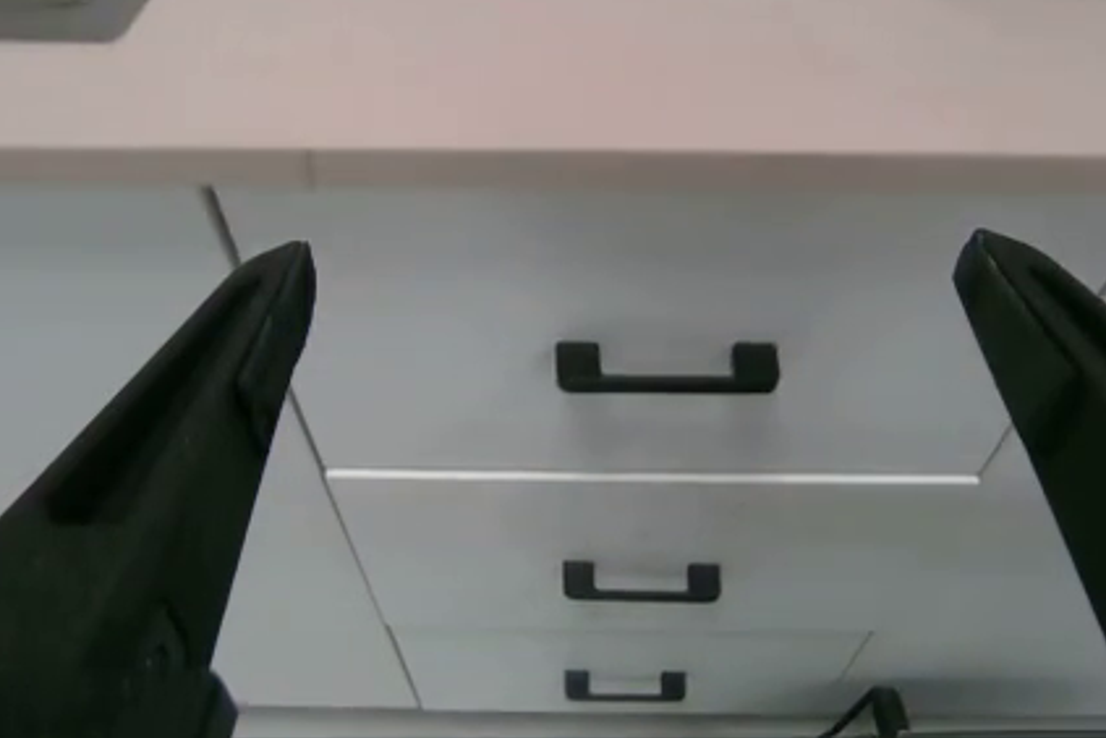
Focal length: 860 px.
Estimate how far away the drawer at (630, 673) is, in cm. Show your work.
Actual span: about 34.3 cm
Edge pixels: (411, 672), (842, 675)
Span in the image = sqrt((842 - 411)^2 + (675 - 672)^2) = 431 px
Distance = focal length * actual span / span in the image = 860 * 34.3 / 431 = 68.4 cm
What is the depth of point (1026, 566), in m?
0.535
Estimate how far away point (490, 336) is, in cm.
36.3
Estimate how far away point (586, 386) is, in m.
0.369
